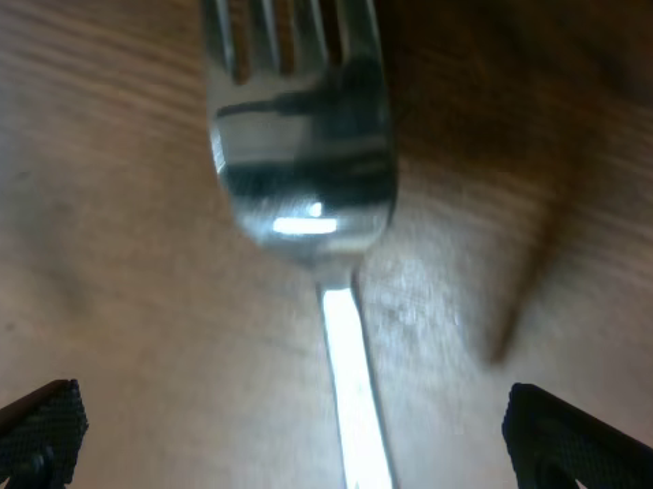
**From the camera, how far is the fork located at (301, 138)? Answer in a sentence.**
The scene depth at the fork located at (301, 138) is 6.6 cm.

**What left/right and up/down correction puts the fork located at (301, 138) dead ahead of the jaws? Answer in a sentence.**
To aim the arm at the fork located at (301, 138), jog it 0.2 cm to the right and 5.7 cm up.

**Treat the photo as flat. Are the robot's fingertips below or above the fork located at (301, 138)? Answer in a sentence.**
In the photo, the robot's fingertips are below the fork located at (301, 138).

